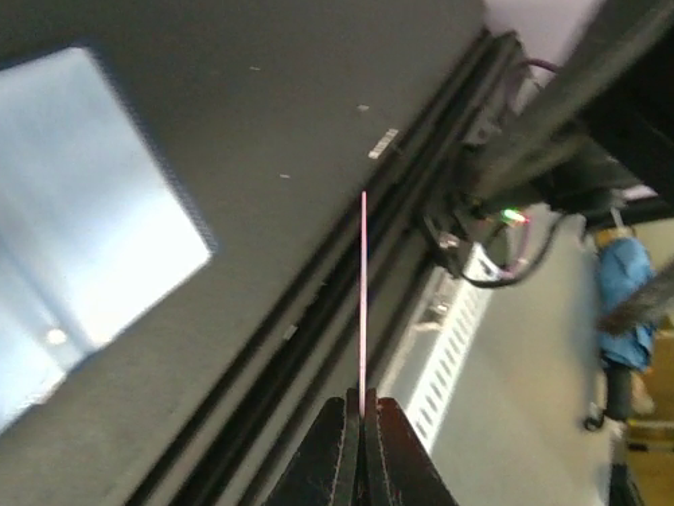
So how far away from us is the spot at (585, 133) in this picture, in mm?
169 mm
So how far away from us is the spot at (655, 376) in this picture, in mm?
3436 mm
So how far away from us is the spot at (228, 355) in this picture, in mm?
248 mm
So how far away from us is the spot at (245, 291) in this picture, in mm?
261 mm
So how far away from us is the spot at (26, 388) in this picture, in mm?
177 mm
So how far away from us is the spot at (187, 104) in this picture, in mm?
250 mm
